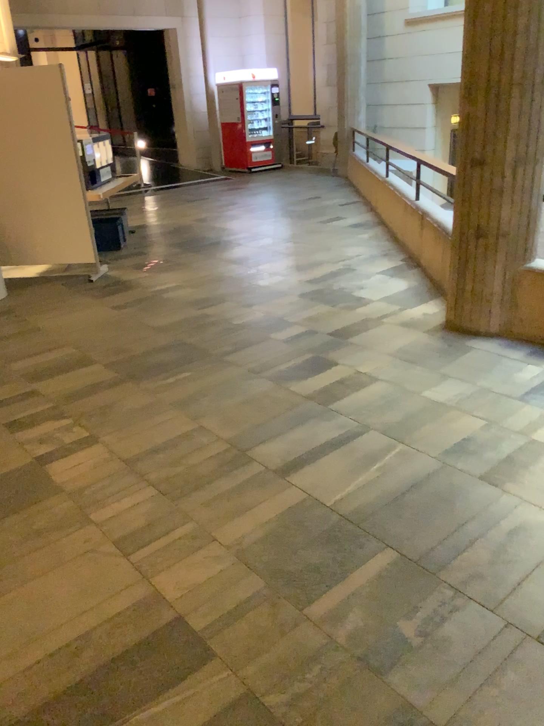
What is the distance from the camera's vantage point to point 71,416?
11.0 feet

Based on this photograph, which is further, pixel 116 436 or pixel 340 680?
pixel 116 436

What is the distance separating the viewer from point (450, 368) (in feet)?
11.9

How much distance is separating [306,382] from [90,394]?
1291 mm

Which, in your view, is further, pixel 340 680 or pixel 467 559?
pixel 467 559

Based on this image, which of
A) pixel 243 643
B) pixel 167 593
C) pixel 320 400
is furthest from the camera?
pixel 320 400

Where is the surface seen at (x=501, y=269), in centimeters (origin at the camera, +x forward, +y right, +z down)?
(381, 146, -54)

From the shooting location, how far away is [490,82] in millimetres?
3504

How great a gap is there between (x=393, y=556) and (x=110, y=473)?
53.5 inches

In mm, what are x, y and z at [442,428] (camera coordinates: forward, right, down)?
(3012, 857, 366)

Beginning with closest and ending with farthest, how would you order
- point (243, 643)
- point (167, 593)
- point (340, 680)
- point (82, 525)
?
point (340, 680) → point (243, 643) → point (167, 593) → point (82, 525)

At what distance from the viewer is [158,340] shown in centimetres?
434

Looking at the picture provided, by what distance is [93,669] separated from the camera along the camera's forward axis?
1.85 meters

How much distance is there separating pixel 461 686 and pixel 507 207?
2.80m

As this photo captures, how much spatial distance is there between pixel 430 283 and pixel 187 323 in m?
2.02

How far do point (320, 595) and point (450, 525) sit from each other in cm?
63

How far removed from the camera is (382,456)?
282 centimetres

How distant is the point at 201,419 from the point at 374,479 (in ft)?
3.38

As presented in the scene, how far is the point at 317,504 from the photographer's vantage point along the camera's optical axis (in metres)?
2.52

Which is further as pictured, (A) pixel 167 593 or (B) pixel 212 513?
(B) pixel 212 513

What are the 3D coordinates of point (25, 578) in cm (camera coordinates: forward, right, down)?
(222, -90, 82)

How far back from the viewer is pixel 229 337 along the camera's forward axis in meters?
4.30

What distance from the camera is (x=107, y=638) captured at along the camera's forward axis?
195cm
